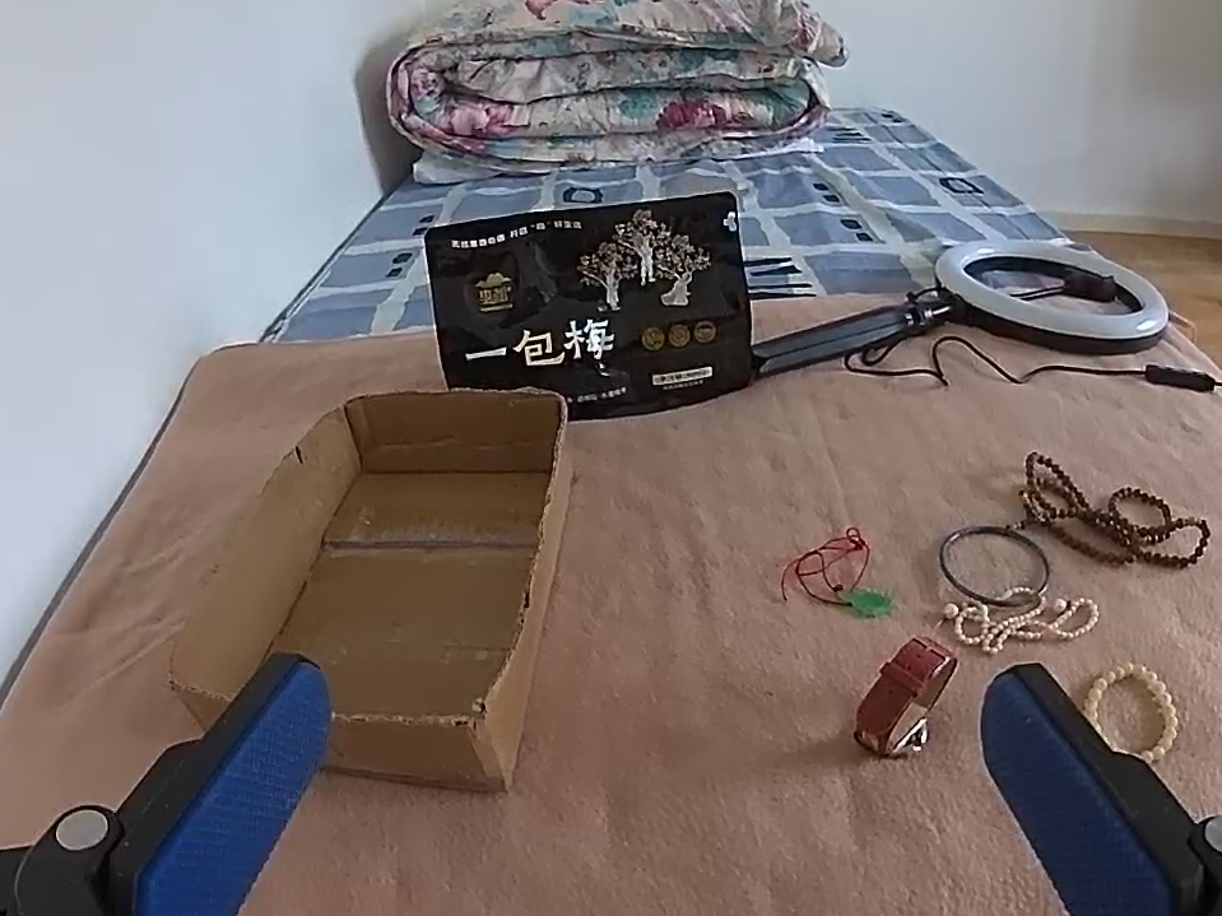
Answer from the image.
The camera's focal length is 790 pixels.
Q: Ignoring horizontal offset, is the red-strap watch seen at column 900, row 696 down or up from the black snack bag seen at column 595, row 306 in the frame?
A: Down
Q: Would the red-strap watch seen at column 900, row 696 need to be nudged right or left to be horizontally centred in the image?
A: Left
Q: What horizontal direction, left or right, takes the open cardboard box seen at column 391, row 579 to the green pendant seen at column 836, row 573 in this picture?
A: Right
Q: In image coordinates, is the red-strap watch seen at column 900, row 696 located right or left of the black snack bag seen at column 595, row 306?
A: Right
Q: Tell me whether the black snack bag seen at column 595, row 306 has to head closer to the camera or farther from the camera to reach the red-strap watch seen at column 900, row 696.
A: Closer
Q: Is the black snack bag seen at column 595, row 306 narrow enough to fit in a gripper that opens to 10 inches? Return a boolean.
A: True
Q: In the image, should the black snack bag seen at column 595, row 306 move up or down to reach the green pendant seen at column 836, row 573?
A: Down
